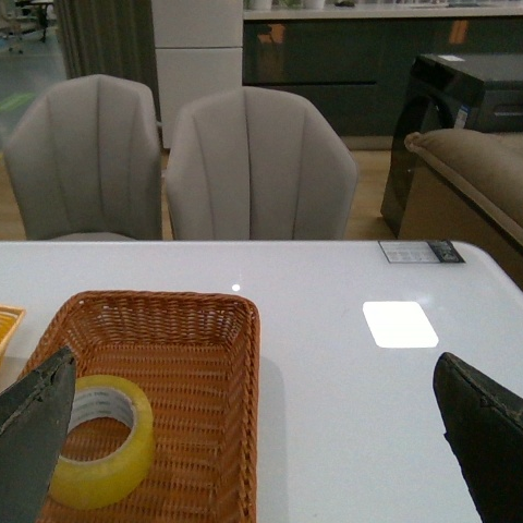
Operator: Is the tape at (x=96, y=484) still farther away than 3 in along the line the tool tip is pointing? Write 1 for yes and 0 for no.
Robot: 1
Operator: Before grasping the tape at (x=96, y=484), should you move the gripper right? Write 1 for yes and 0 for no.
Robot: 0
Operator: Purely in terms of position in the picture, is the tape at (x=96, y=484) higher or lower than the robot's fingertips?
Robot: lower
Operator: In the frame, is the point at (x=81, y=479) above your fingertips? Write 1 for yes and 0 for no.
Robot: 0
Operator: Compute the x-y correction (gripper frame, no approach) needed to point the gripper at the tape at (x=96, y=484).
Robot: left 4.4 in / down 10.7 in
